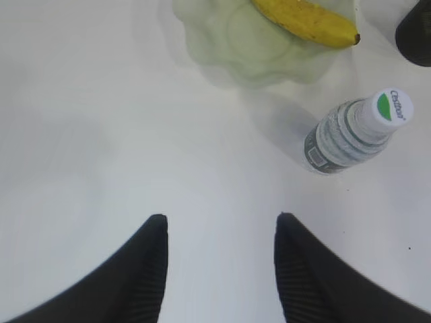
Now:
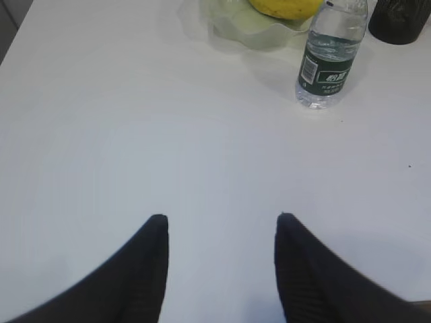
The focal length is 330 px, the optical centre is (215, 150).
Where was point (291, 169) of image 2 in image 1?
hidden
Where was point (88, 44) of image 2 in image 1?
[53, 75]
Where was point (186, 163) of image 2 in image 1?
[185, 248]
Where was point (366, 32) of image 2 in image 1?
[391, 42]
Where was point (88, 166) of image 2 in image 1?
[85, 258]
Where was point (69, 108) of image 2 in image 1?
[51, 180]
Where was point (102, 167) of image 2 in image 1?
[100, 259]
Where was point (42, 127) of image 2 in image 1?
[27, 208]
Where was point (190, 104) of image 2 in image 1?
[183, 169]
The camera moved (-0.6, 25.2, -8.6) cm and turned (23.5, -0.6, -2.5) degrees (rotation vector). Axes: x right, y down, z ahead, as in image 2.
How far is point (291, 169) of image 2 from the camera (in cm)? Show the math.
Same point in image 1: hidden, so can't triangulate
Depth by eye ≈ 39.6 cm
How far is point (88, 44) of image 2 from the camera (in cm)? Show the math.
Same point in image 1: (53, 75)
Lens distortion: small
With the camera's turn undone = (53, 75) rotated by (-23.5, 0.6, 2.5) degrees = (60, 205)
Disparity in y = 205 - 44 = 161 px
Pixels from centre = 205 - 150 = 55 px
Depth = (focal length * move down - pixels from centre * move ahead) / disparity = (330 * 25.2 - 55 * (-8.6)) / 161 = (8316 - (-473)) / 161 = 8789 / 161 = 54.6 cm
